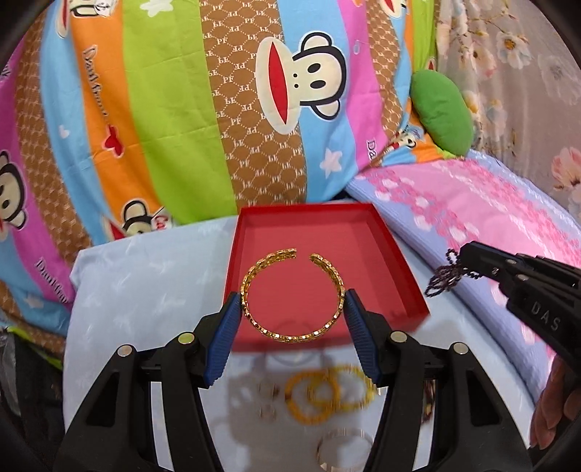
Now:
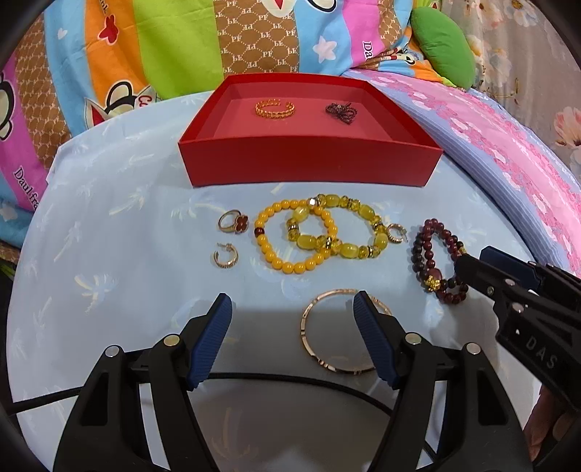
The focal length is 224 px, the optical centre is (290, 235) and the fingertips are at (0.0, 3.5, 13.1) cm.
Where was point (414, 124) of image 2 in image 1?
[413, 281]
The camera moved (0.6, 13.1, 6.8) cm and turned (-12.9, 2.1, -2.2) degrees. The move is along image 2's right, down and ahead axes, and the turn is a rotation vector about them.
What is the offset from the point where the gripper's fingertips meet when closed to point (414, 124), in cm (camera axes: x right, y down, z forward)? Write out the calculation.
Same point in image 1: (413, 281)
Lens distortion: too large to triangulate
Depth ≈ 20.9 cm
Right of the camera ≈ 14.4 cm
Down from the camera ≈ -13.0 cm
From the fingertips = (right, down, depth) - fingertips = (14.4, -13.0, 20.9) - (0.0, 3.5, 13.1) = (14.4, -16.5, 7.8) cm
Would closing now pinch that exact spot? no
